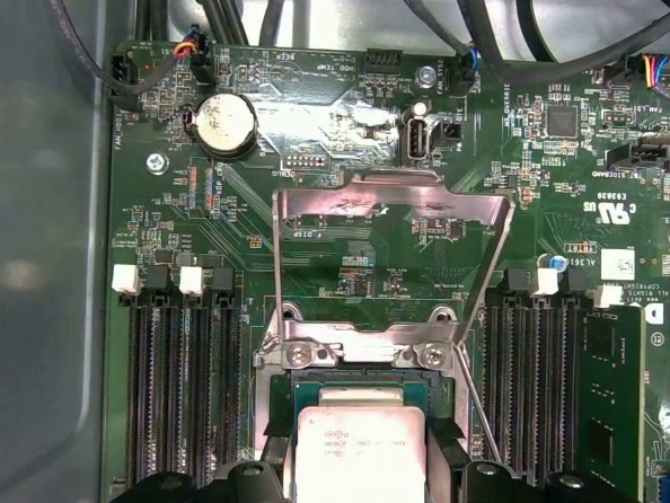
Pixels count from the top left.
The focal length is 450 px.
the cpu located at [359, 461] to the metal load plate located at [394, 197] straight line - 3.5 in
the cpu located at [359, 461] depth - 5.6 in
viewer distance to the metal load plate located at [394, 197] - 6.3 in
the point at [265, 252] distance from viewpoint - 6.3 in
sensor-to-point at [420, 310] distance - 6.4 in
Euclidean the point at [420, 310]–the point at [645, 184] - 3.9 in
